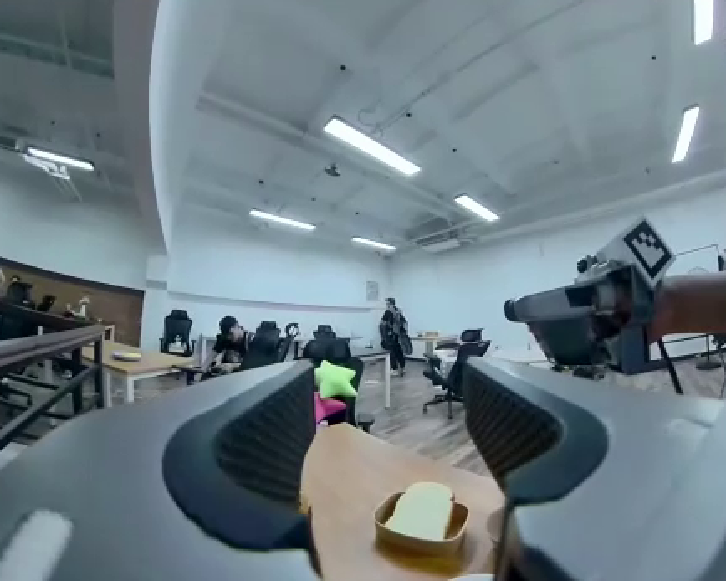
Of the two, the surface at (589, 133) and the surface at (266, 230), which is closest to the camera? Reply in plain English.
In the depth comparison of the surface at (589, 133) and the surface at (266, 230), the closer one is the surface at (589, 133).
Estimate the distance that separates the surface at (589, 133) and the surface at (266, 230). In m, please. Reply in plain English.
The surface at (589, 133) and the surface at (266, 230) sit about 6.97 m from each other.
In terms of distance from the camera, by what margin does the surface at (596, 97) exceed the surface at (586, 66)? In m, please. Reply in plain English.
The surface at (596, 97) is farther from the camera than the surface at (586, 66) by 0.39 m.
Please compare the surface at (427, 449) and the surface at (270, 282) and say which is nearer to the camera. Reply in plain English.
Of the surface at (427, 449) and the surface at (270, 282), the one in front from the camera's view is the surface at (427, 449).
